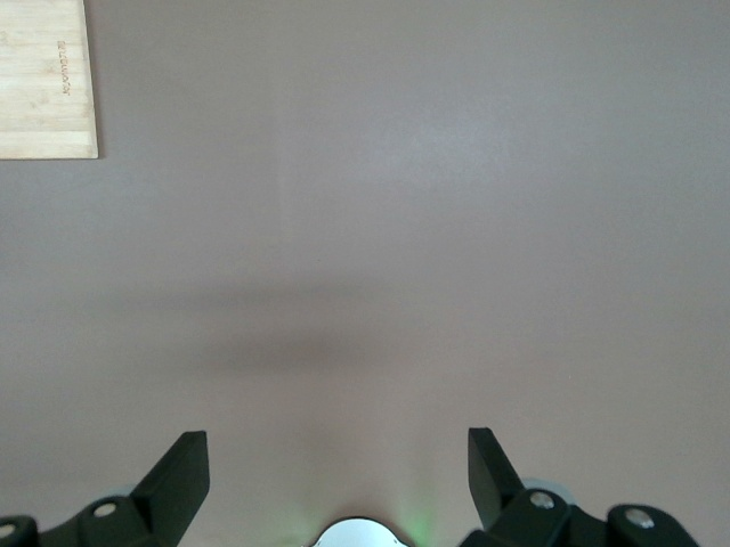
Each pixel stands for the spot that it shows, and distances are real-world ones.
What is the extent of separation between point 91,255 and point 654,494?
0.951 meters

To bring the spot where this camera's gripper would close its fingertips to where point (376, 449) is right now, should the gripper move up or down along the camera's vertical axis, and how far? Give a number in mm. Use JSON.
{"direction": "down", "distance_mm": 216}

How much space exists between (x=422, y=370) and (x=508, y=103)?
1.335 feet

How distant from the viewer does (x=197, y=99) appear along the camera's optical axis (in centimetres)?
62.1

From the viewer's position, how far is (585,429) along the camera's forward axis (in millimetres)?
682

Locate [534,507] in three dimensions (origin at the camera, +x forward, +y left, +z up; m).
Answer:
(0.101, -0.038, -0.054)

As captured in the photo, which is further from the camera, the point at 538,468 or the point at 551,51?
the point at 538,468

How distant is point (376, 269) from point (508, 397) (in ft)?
0.928

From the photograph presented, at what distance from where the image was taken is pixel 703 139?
0.611 m

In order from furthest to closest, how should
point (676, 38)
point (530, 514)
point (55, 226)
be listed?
point (55, 226) → point (676, 38) → point (530, 514)

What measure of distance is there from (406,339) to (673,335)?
1.312 ft

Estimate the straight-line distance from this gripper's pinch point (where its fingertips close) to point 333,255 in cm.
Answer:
49.6

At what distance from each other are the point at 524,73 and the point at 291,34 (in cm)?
32.5

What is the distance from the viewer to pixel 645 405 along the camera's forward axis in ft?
2.208

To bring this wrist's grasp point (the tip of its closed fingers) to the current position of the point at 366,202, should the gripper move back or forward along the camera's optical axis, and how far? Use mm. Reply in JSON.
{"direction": "forward", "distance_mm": 473}

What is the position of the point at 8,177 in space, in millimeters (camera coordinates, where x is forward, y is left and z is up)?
(646, 531, 145)

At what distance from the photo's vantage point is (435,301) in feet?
2.156

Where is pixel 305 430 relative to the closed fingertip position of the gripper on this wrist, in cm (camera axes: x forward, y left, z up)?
(53.0, 8.8, -18.5)

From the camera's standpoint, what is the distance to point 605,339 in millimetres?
659

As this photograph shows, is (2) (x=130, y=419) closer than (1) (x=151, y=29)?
No

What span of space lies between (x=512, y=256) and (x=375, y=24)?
1.238 ft

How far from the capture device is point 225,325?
671 millimetres

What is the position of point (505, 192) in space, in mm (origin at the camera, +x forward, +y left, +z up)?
(630, -197, 119)

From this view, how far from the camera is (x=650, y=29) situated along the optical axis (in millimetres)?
591

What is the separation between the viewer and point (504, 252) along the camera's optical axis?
2.110ft

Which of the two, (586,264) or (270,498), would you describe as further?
(270,498)

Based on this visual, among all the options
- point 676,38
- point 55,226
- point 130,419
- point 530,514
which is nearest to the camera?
point 530,514
